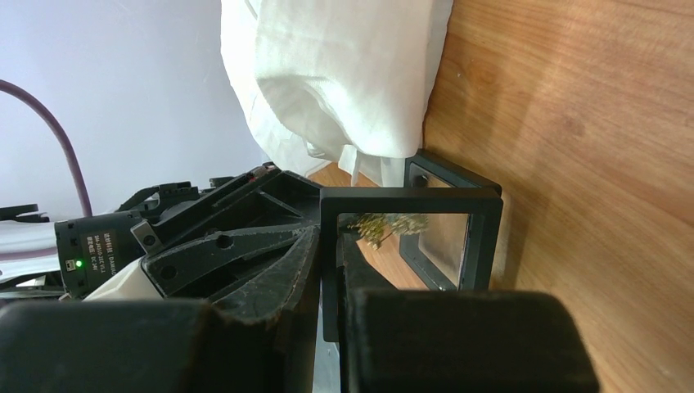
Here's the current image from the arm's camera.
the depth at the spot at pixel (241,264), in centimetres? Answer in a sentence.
It's 19.6 centimetres away.
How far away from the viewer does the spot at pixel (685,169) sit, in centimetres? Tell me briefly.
9.1 centimetres from the camera.
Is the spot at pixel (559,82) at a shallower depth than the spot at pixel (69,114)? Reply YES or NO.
YES
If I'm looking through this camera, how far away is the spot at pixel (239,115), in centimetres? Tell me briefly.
Roughly 82.5 centimetres.
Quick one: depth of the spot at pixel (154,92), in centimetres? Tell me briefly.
About 73.4 centimetres.
